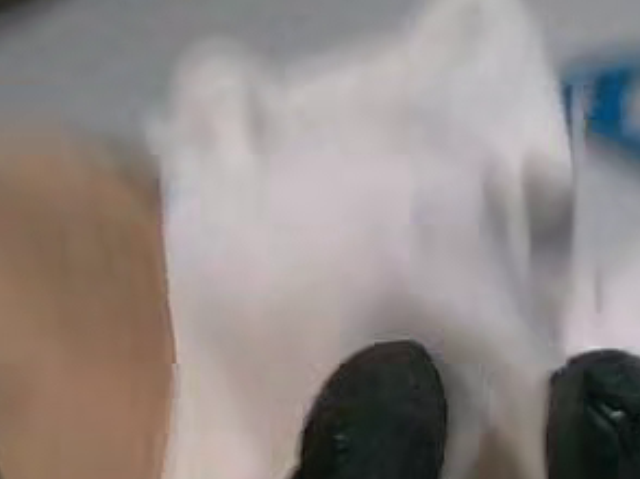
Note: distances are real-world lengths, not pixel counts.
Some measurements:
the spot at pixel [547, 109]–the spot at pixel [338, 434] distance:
7.5 inches
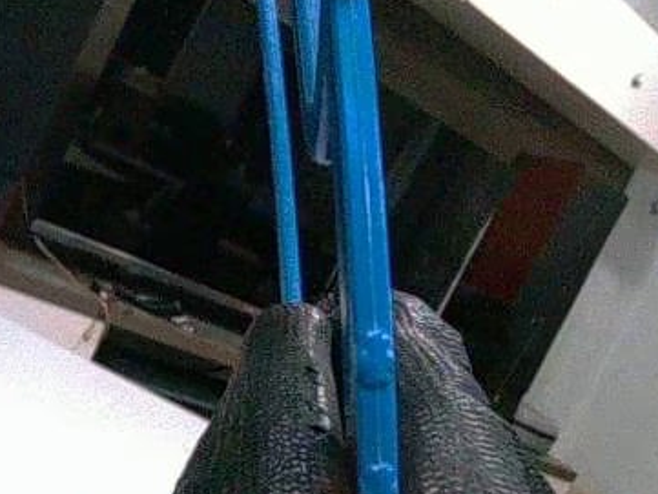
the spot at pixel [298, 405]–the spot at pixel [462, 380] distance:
0.7 inches
